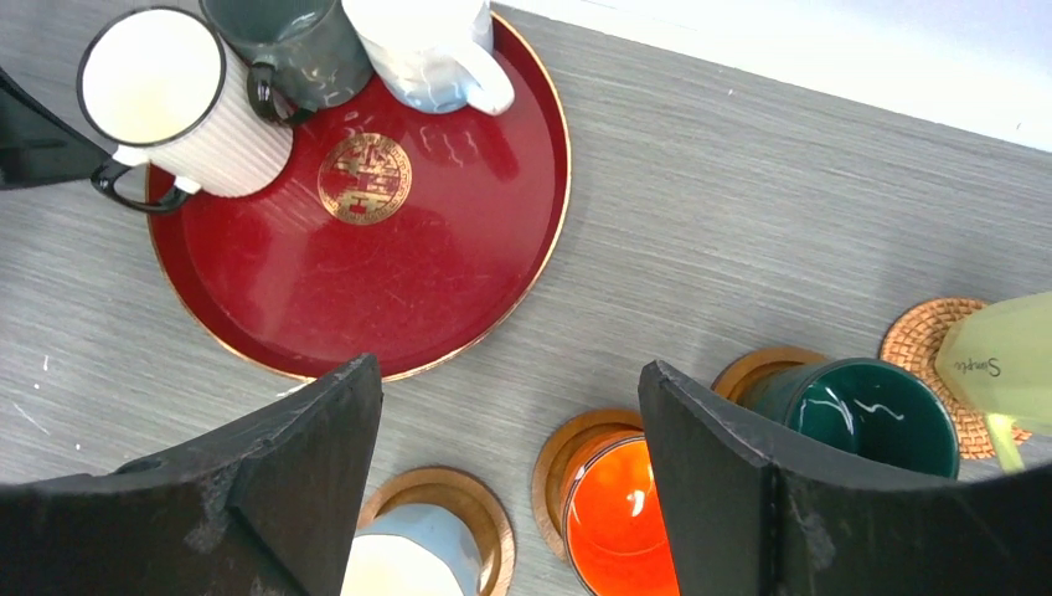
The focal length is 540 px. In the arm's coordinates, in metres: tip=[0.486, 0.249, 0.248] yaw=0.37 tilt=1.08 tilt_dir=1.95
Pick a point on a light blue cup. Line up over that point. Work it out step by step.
Light blue cup: at (426, 524)
Where the gripper would land: (523, 397)
Gap right in the picture ≈ -0.051 m
Gap up in the picture ≈ -0.069 m
Picture right, in the arm's axes = (cos(yaw), sin(yaw)) = (cos(0.37), sin(0.37)) = (0.932, 0.362)
Picture up, in the arm's axes = (-sin(yaw), cos(yaw)) = (-0.362, 0.932)
Move = gap right × picture right + gap up × picture up = -0.051 × (0.932, 0.362) + (-0.069) × (-0.362, 0.932) = (-0.023, -0.083) m
Goal = tip + move = (0.486, 0.249) + (-0.023, -0.083) = (0.463, 0.166) m
Distance to move = √((-0.023)² + (-0.083)²) = 0.086 m
Lined up before moving (within 0.02 m)? 0.086 ≥ 0.02, so no
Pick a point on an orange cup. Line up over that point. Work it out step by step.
Orange cup: at (615, 539)
Where the gripper would land: (523, 397)
Gap right in the picture ≈ 0.058 m
Gap up in the picture ≈ -0.090 m
Picture right, in the arm's axes = (cos(yaw), sin(yaw)) = (cos(0.37), sin(0.37)) = (0.932, 0.362)
Picture up, in the arm's axes = (-sin(yaw), cos(yaw)) = (-0.362, 0.932)
Move = gap right × picture right + gap up × picture up = 0.058 × (0.932, 0.362) + (-0.090) × (-0.362, 0.932) = (0.087, -0.063) m
Goal = tip + move = (0.486, 0.249) + (0.087, -0.063) = (0.573, 0.186) m
Distance to move = √(0.087² + (-0.063)²) = 0.107 m
Lined up before moving (within 0.02 m)? 0.107 ≥ 0.02, so no
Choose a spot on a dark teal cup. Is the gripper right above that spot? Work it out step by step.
Dark teal cup: at (852, 402)
Where the gripper would land: (523, 397)
Gap right in the picture ≈ 0.208 m
Gap up in the picture ≈ -0.007 m
Picture right, in the arm's axes = (cos(yaw), sin(yaw)) = (cos(0.37), sin(0.37)) = (0.932, 0.362)
Picture up, in the arm's axes = (-sin(yaw), cos(yaw)) = (-0.362, 0.932)
Move = gap right × picture right + gap up × picture up = 0.208 × (0.932, 0.362) + (-0.007) × (-0.362, 0.932) = (0.196, 0.069) m
Goal = tip + move = (0.486, 0.249) + (0.196, 0.069) = (0.682, 0.318) m
Distance to move = √(0.196² + 0.069²) = 0.208 m
Lined up (within 0.02 m)? 0.208 ≥ 0.02, so no
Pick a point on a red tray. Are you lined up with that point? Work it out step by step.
Red tray: at (377, 257)
Where the gripper would land: (523, 397)
Gap right in the picture ≈ -0.105 m
Gap up in the picture ≈ 0.100 m
Picture right, in the arm's axes = (cos(yaw), sin(yaw)) = (cos(0.37), sin(0.37)) = (0.932, 0.362)
Picture up, in the arm's axes = (-sin(yaw), cos(yaw)) = (-0.362, 0.932)
Move = gap right × picture right + gap up × picture up = -0.105 × (0.932, 0.362) + 0.100 × (-0.362, 0.932) = (-0.134, 0.055) m
Goal = tip + move = (0.486, 0.249) + (-0.134, 0.055) = (0.352, 0.304) m
Distance to move = √((-0.134)² + 0.055²) = 0.145 m
Lined up (within 0.02 m)? 0.145 ≥ 0.02, so no
